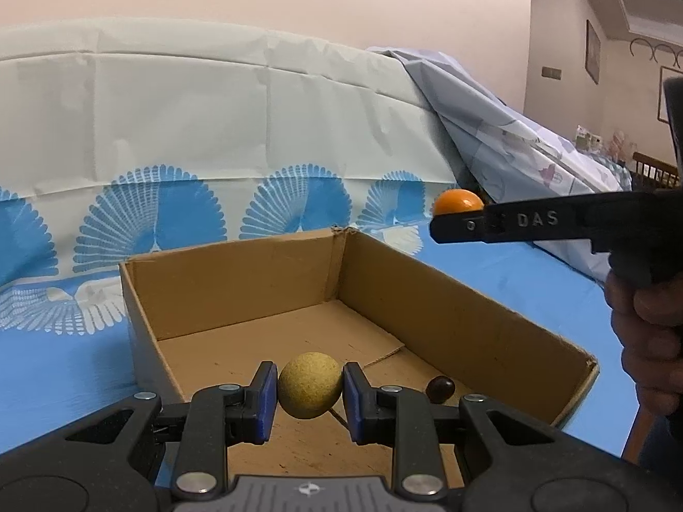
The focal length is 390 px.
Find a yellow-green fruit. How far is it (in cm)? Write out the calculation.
Position in the image: (309, 386)
Edges: (309, 352), (309, 418)
Apparent size = 418 − 352 = 66 px
Real size ≈ 2.5 cm
Depth = focal length × real size ÷ apparent size = 390 × 2.5 ÷ 66 = 14.8 cm
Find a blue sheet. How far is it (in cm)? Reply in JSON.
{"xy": [57, 379], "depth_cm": 34.4}
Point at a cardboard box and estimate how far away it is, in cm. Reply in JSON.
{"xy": [209, 311], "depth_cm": 41.5}
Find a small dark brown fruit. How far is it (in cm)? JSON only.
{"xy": [441, 386], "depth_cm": 33.8}
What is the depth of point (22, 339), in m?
0.38
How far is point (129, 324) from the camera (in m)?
0.33
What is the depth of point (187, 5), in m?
0.63
